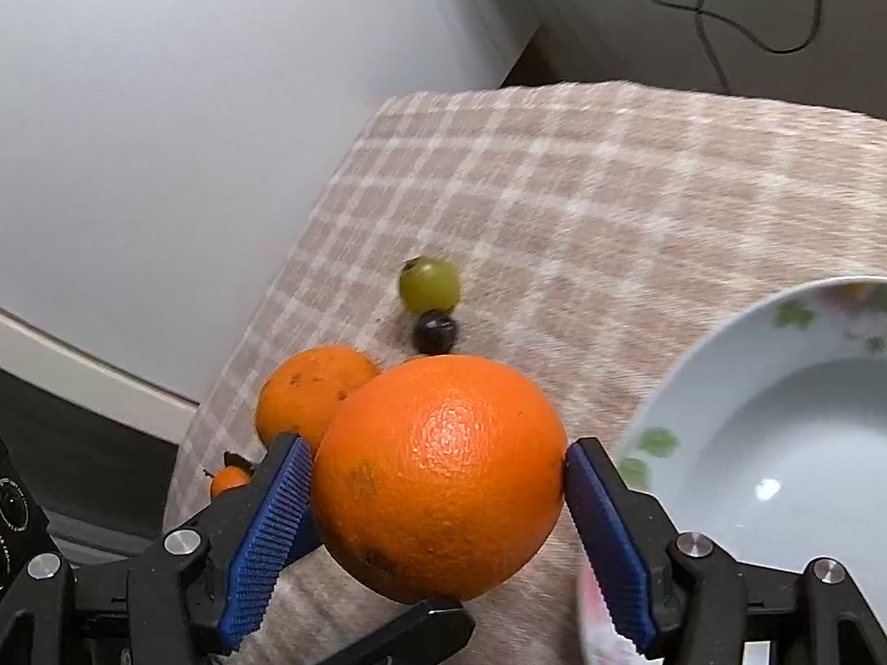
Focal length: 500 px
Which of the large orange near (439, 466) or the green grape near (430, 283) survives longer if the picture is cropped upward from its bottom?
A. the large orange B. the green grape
B
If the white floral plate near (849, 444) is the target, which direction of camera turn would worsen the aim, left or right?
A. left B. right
A
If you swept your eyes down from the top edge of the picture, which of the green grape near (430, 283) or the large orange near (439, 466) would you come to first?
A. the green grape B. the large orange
A
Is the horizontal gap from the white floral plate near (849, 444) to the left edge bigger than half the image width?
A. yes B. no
A
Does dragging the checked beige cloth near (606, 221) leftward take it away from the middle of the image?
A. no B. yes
A
